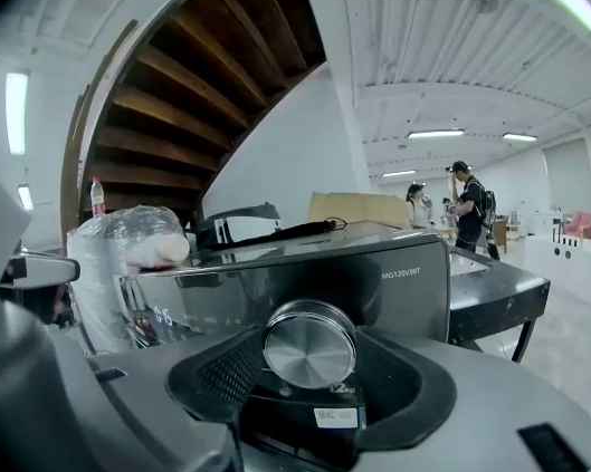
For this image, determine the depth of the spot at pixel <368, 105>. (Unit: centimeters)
206.6 centimeters
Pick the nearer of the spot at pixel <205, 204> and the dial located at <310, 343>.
the dial located at <310, 343>
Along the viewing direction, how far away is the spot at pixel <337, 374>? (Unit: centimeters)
8.7 centimeters
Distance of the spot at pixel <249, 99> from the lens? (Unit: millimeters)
1272 millimeters
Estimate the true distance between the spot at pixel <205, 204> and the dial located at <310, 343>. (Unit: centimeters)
209.6 centimeters
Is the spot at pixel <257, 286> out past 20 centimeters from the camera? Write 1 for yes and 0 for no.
0
